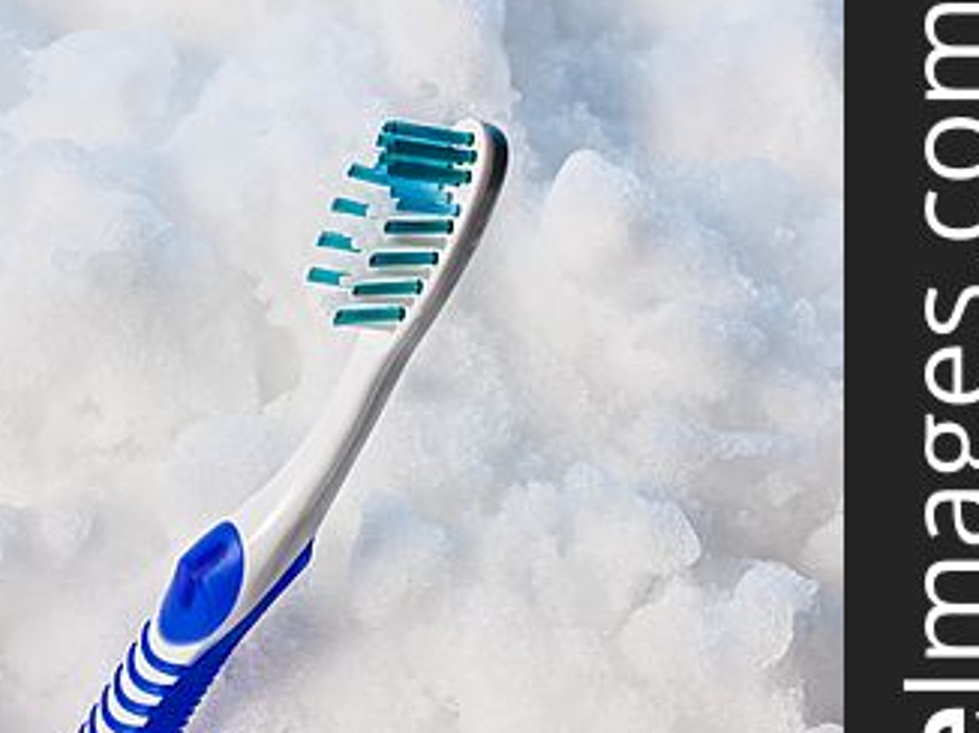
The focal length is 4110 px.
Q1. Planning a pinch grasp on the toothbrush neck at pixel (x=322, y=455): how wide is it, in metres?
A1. 0.008

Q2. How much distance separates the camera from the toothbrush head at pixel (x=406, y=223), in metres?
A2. 0.602

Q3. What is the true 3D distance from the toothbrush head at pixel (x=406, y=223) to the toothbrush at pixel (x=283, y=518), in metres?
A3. 0.047

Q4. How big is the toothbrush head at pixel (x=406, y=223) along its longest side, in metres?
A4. 0.036

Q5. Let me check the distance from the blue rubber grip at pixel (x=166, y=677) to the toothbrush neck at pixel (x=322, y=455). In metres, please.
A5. 0.040

